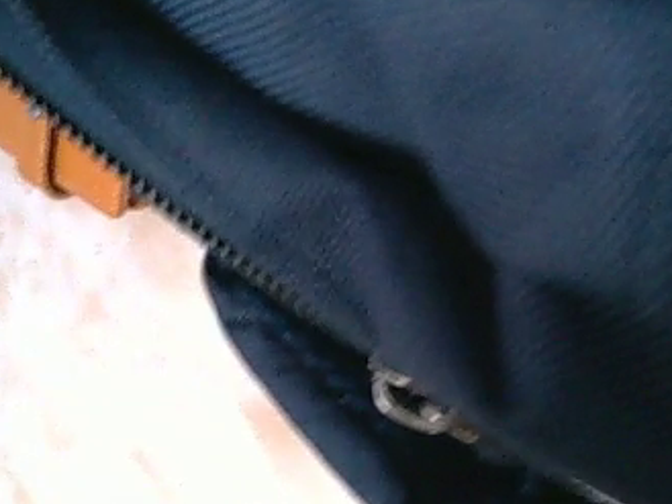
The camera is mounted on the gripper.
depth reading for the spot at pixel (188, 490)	28 cm
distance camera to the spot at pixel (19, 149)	32 cm
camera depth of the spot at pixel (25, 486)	34 cm
